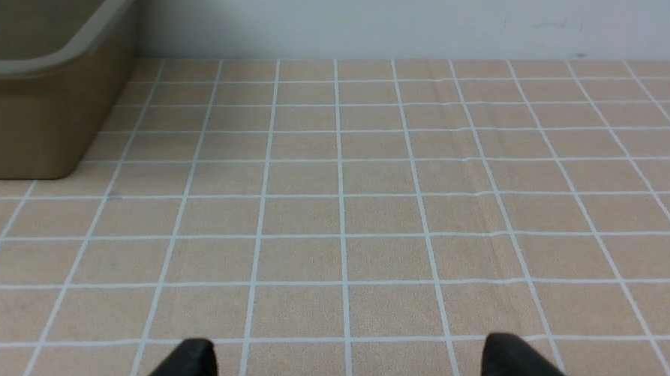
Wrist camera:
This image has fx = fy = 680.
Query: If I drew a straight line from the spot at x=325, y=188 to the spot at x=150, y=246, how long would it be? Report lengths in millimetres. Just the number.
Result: 113
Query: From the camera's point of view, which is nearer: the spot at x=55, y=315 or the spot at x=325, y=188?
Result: spot at x=55, y=315
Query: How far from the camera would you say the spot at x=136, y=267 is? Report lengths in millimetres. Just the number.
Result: 363
